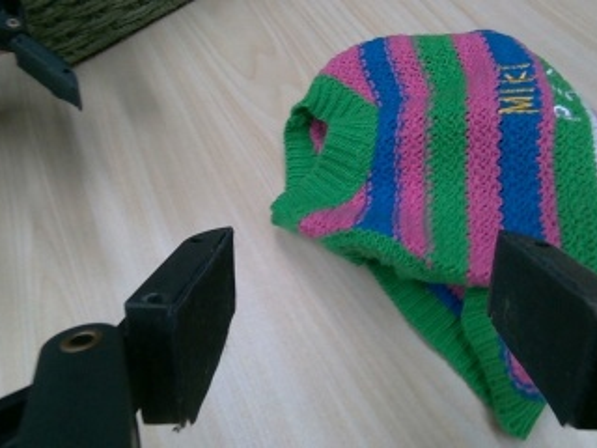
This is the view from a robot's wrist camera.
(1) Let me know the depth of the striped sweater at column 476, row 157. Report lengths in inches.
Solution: It's roughly 6.5 in from the lens.
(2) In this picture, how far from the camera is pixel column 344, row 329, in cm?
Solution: 18.9 cm, roughly.
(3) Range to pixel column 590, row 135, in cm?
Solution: The depth is 15.5 cm.
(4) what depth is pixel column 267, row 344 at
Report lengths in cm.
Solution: 19.6 cm.
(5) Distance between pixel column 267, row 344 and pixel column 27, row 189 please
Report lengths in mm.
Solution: Roughly 206 mm.
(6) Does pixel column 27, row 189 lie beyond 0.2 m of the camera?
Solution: yes
